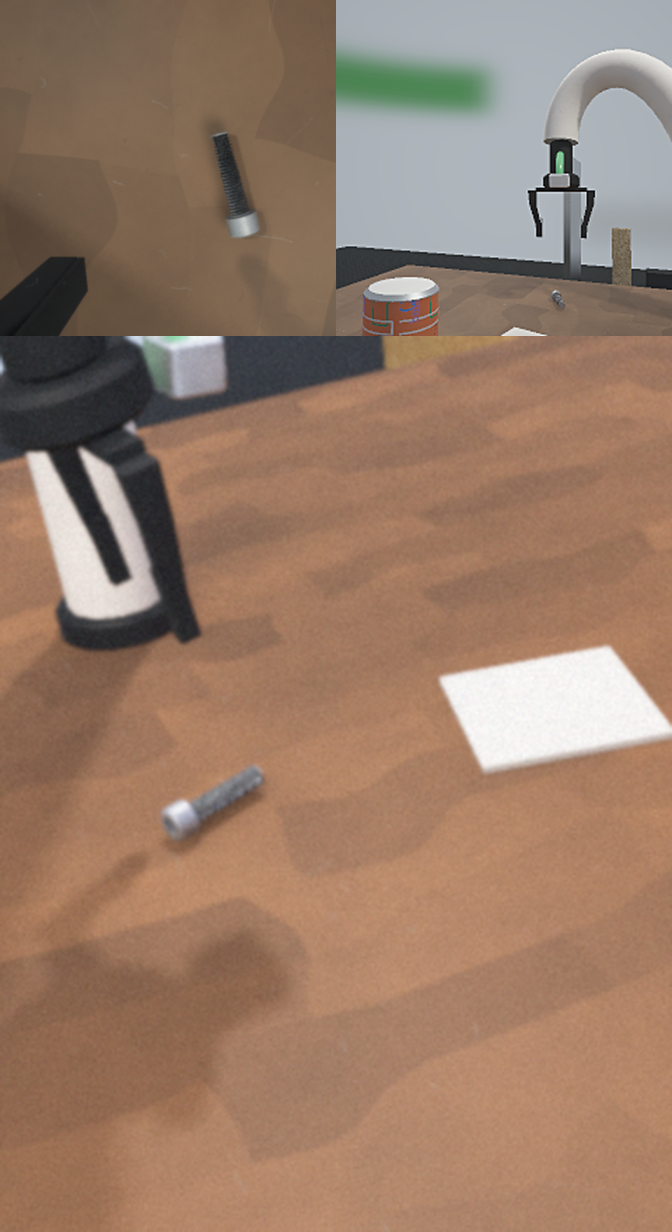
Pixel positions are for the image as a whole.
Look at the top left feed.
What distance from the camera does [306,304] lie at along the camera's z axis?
0.695ft

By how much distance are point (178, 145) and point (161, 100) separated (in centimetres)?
2.9

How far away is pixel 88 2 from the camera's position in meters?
0.217

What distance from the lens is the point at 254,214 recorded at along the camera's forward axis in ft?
0.649

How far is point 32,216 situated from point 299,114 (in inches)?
6.87

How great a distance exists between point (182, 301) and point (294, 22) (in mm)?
180

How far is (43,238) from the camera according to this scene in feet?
0.772

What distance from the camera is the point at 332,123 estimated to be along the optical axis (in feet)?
0.657

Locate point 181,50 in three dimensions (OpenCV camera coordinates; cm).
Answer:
(0.8, -6.9, 21.1)

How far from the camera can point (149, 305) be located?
8.98 inches

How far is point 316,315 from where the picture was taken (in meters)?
0.211

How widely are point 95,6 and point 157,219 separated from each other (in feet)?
0.431

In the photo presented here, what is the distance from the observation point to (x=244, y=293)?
0.217 meters

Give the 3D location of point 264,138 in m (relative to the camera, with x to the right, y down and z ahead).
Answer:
(0.057, -0.017, 0.207)
